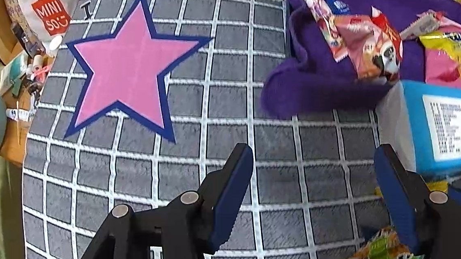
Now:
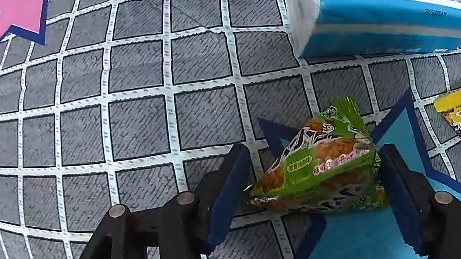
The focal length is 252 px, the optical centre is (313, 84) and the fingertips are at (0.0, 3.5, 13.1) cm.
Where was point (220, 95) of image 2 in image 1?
[339, 210]
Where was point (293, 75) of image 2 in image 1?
[382, 197]
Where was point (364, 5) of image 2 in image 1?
[437, 168]
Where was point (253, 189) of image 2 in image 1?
out of view
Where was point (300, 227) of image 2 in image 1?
out of view
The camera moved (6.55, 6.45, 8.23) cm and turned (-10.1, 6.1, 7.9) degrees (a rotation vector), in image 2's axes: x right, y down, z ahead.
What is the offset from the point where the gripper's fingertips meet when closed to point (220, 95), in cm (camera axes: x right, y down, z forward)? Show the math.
Same point in image 1: (339, 210)
Lens distortion: too large to triangulate
Depth by eye: about 13.4 cm
Right of the camera: about -5.2 cm
Down from the camera: about 0.6 cm
Offset = (right, down, depth) - fingertips = (-5.2, 0.6, 13.4) - (0.0, 3.5, 13.1) = (-5.2, -2.9, 0.3) cm
Between the fingers? no
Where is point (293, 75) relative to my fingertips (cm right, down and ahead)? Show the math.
Same point in image 1: (382, 197)
Lens distortion: too large to triangulate
Depth by eye: about 15.3 cm
Right of the camera = (x - centre x) * depth / focal length = (293 - 313) * 15.3 / 252 = -1.2 cm
Down from the camera = (y - centre y) * depth / focal length = (75 - 84) * 15.3 / 252 = -0.5 cm
Offset = (right, down, depth) - fingertips = (-1.2, -0.5, 15.3) - (0.0, 3.5, 13.1) = (-1.2, -4.0, 2.2) cm
Between the fingers? no
